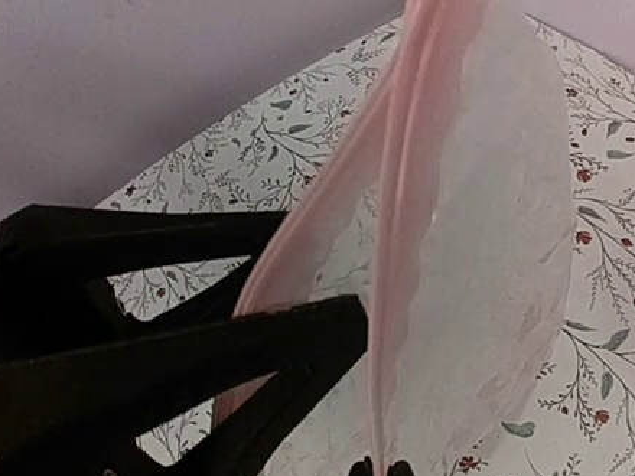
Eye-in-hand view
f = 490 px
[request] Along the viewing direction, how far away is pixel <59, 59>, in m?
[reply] 0.536 metres
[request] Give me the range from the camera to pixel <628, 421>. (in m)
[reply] 0.304 metres
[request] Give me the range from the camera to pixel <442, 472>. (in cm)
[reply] 33.4 centimetres
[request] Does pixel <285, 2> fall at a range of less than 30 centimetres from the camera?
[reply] no
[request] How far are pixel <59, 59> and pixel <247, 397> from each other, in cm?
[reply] 58.8 centimetres
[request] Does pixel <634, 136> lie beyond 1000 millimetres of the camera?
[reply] no
